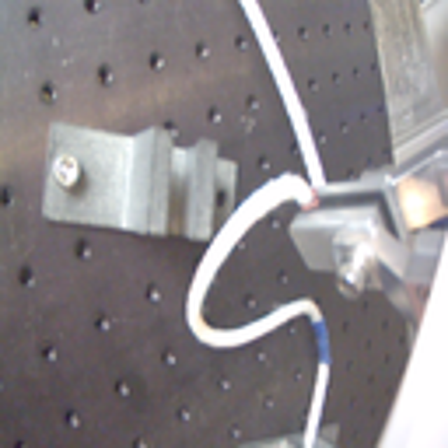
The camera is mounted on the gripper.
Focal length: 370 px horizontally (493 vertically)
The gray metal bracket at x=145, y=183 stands 2.8cm high.
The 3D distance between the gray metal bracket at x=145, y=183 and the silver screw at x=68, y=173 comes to 3.0cm.
